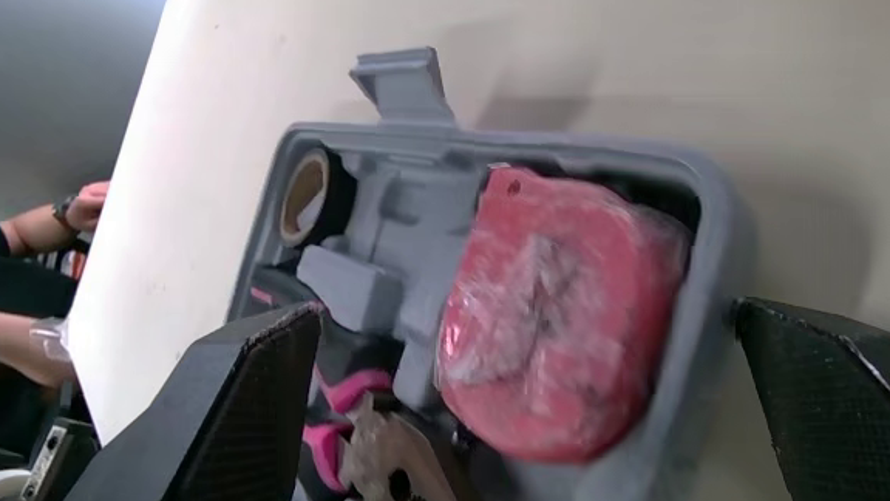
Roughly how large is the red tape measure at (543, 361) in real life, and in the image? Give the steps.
Physical size ≈ 5.3 cm
Edge pixels: (514, 458), (597, 186)
Apparent size = sqrt((597 - 514)^2 + (458 - 186)^2) = 284 px
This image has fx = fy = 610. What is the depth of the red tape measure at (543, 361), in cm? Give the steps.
Distance = focal length * physical size / apparent size = 610 * 5.3 / 284 = 11.4 cm
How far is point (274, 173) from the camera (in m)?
0.24
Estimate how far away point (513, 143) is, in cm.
13.8
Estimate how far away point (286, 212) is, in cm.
22.9
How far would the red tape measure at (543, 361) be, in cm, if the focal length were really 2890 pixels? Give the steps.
Distance = focal length * physical size / apparent size = 2890 * 5.3 / 284 = 53.9 cm
